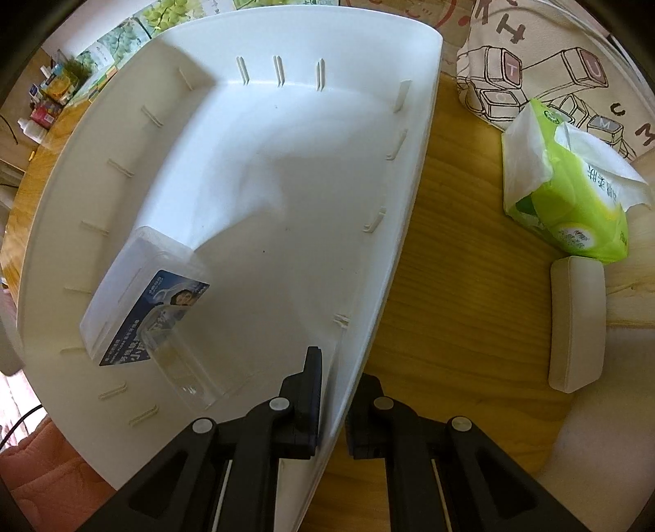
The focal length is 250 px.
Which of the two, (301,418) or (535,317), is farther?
(535,317)

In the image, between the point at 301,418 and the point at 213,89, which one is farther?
the point at 213,89

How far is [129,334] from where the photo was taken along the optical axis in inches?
4.08

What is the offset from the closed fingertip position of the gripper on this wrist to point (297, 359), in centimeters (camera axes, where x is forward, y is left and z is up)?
(2.4, 2.2, -0.8)

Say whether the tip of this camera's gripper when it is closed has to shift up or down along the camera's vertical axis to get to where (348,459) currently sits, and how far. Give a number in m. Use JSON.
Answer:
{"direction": "down", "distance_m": 0.090}

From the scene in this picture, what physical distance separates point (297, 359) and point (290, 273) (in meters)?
0.054

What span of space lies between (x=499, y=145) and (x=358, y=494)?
344mm

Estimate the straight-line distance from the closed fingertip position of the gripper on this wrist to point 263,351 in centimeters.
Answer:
5.1

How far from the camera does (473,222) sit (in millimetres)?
170

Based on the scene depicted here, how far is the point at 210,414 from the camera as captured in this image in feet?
0.499

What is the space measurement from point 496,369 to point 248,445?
19.0 cm

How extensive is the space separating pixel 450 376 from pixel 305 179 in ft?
0.578

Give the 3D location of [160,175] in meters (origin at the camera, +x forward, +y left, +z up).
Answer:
(0.163, 0.146, 0.099)

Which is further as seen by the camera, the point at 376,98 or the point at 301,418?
the point at 376,98

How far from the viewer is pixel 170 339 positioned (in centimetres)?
15.0

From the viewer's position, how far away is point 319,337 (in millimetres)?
152

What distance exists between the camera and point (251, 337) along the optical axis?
0.155m

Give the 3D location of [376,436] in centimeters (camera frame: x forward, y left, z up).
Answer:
(6.6, -1.4, -4.5)

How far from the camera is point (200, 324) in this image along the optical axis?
0.507 ft

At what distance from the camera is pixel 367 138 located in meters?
0.162

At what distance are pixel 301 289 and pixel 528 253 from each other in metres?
0.197

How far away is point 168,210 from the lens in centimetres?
16.1

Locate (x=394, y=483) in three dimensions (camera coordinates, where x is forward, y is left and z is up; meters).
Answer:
(0.046, -0.016, -0.047)

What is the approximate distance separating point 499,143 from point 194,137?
0.949 ft

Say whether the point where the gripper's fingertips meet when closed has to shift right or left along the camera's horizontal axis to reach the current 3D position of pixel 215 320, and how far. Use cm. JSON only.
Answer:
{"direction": "left", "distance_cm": 7.8}
